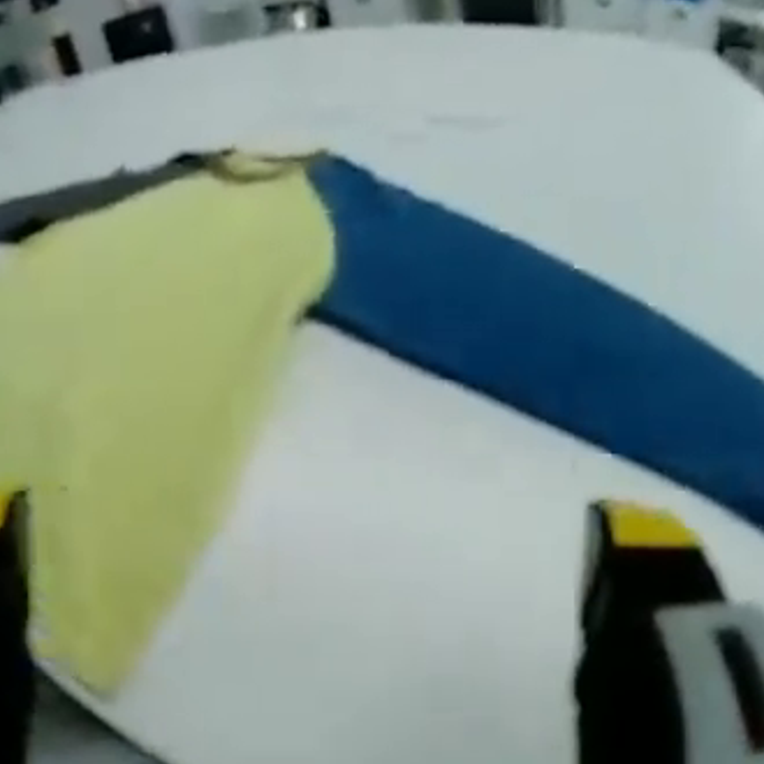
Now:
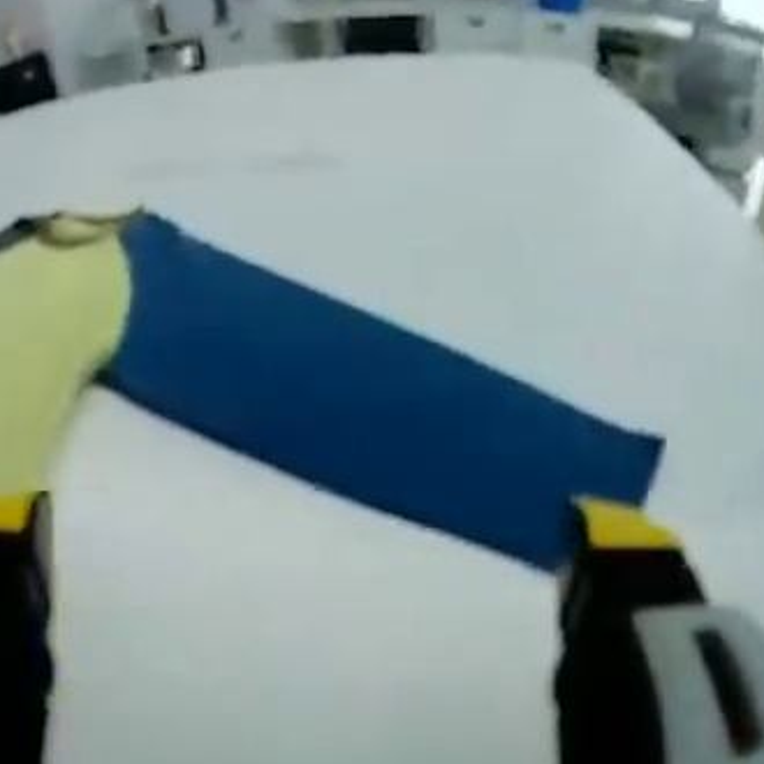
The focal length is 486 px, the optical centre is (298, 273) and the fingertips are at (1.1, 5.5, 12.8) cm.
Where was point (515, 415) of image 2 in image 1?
[709, 378]
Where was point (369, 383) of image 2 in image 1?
[590, 334]
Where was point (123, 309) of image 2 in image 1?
[327, 245]
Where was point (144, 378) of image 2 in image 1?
[365, 314]
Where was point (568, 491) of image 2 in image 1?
[745, 455]
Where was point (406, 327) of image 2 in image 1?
[615, 286]
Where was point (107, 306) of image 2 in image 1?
[306, 242]
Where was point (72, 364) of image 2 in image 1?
[272, 298]
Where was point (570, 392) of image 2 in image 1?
[748, 361]
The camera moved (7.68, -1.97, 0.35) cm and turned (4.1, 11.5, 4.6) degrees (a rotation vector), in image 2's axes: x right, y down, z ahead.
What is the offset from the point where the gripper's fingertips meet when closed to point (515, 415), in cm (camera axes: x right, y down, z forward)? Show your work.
In image 1: (709, 378)
Lens distortion: too large to triangulate
Estimated depth ≈ 22.2 cm
Right of the camera ≈ 11.0 cm
Down from the camera ≈ 7.2 cm
From the fingertips = (right, down, depth) − fingertips = (11.0, 7.2, 22.2) − (1.1, 5.5, 12.8) = (9.9, 1.7, 9.4) cm
Between the fingers? no
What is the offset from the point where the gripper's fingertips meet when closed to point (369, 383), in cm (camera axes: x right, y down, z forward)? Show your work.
In image 1: (590, 334)
Lens distortion: too large to triangulate
Estimated depth ≈ 25.7 cm
Right of the camera = (x − centre x) × depth / focal length = (369 − 298) × 25.7 / 486 = 3.8 cm
Down from the camera = (y − centre y) × depth / focal length = (383 − 273) × 25.7 / 486 = 5.8 cm
From the fingertips = (right, down, depth) − fingertips = (3.8, 5.8, 25.7) − (1.1, 5.5, 12.8) = (2.7, 0.3, 12.9) cm
Between the fingers? no
